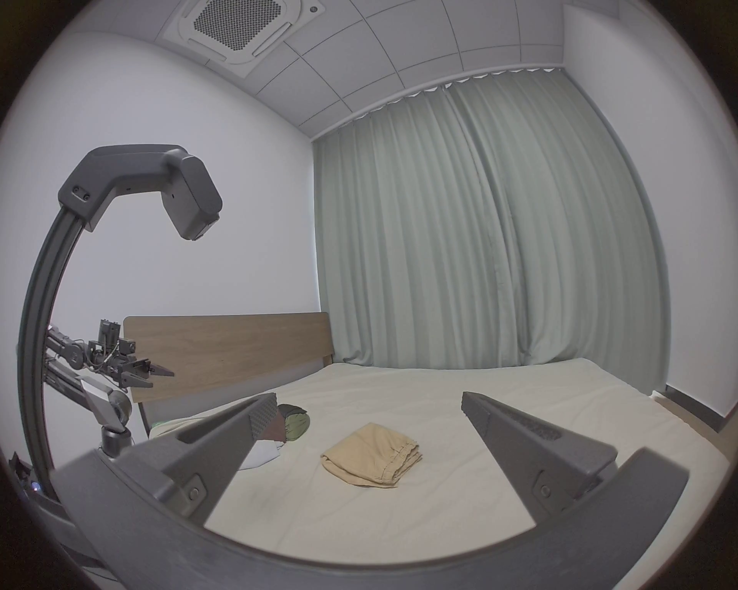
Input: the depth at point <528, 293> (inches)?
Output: 42.4 in.
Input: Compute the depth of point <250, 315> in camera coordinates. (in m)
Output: 1.159 m.
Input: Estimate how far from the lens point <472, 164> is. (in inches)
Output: 47.9 in.
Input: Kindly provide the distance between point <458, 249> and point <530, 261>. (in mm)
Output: 495 mm.
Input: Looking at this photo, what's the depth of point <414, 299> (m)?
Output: 1.491 m.
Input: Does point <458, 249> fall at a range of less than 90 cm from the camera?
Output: No.
